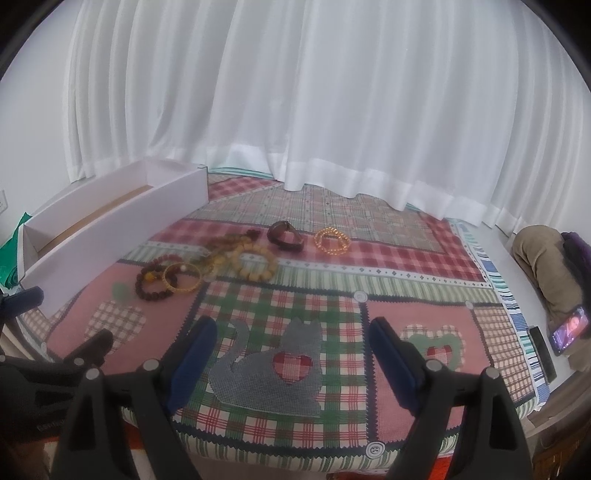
Q: Which one's nearer, the point at (331, 283) or the point at (314, 441)? Answer in a sentence.
A: Between the point at (331, 283) and the point at (314, 441), the lens is nearest to the point at (314, 441).
Q: which one closer to camera, the point at (187, 158) or the point at (183, 82)? Answer in a sentence.
A: Looking at the point at (187, 158) and the point at (183, 82), the camera sits closer to the point at (183, 82).
Q: Looking at this photo, what's the depth of the point at (360, 289)? A rough figure will do. Tell me briefly.
A: The depth of the point at (360, 289) is 36 cm.
Q: Give the depth of the point at (240, 290) relative to the camera. A rough figure will do. Answer in a sentence.
A: Along the camera's viewing axis, the point at (240, 290) is 34 cm out.
Q: Need depth of the point at (325, 307) from the camera. A rough figure will do. Tell me briefly.
A: The point at (325, 307) is at a depth of 33 cm.
